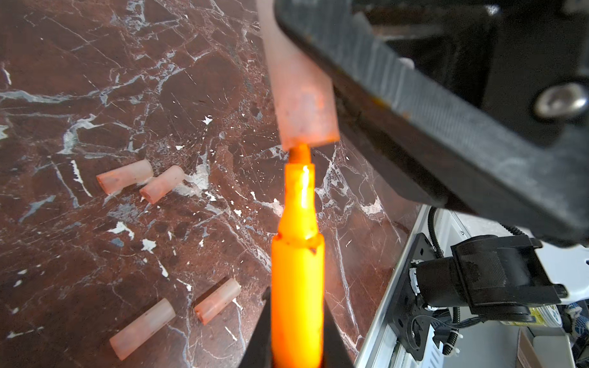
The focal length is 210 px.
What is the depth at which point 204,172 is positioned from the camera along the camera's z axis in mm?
231

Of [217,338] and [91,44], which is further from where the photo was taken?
[91,44]

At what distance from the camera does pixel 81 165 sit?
0.176 m

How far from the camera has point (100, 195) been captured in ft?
0.573

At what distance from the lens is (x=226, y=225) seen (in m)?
0.221

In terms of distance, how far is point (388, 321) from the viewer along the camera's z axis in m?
0.287

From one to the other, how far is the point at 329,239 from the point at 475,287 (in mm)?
180

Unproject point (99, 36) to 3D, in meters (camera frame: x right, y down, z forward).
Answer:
(-0.202, -0.143, 0.226)

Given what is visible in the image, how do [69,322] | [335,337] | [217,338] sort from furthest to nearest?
1. [217,338]
2. [69,322]
3. [335,337]

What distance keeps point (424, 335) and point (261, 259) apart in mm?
266

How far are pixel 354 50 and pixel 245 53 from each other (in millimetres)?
361

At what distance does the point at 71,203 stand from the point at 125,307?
0.083 meters

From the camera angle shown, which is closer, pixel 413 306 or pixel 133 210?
pixel 133 210

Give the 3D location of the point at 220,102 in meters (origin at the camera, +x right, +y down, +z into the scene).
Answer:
(-0.096, -0.099, 0.280)

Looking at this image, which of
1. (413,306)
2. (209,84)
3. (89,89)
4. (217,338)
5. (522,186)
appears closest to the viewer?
(522,186)

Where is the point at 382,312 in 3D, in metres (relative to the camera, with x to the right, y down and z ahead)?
(0.119, 0.163, 0.291)

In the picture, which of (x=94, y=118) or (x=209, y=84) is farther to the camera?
(x=209, y=84)

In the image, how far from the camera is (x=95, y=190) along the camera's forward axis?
0.175 meters

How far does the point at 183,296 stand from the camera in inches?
7.02

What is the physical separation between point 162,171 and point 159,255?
7.4cm

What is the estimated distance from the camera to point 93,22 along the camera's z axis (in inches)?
8.99

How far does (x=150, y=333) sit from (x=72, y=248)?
79 millimetres

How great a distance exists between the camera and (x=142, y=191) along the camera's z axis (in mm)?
183
